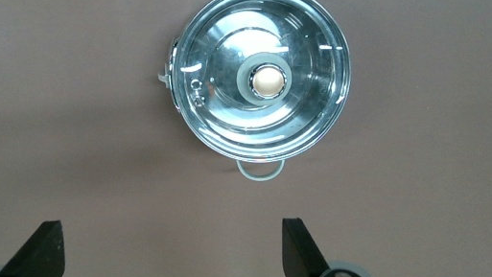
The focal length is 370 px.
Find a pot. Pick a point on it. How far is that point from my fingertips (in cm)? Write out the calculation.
Where the fingertips would meet: at (173, 225), depth ≈ 16.4 cm
Pot: at (256, 77), depth ≈ 45.0 cm
Ahead = object depth − fingertip depth = 45.0 − 16.4 = 28.6 cm
Right of the fingertips ≈ 8.2 cm
Down from the fingertips ≈ -7.6 cm
Distance = √(ahead² + right² + down²) = √(28.6² + 8.2² + (-7.6)²) = 30.7 cm
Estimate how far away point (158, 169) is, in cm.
65.4
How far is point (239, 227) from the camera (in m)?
0.669
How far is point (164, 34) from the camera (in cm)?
62.1
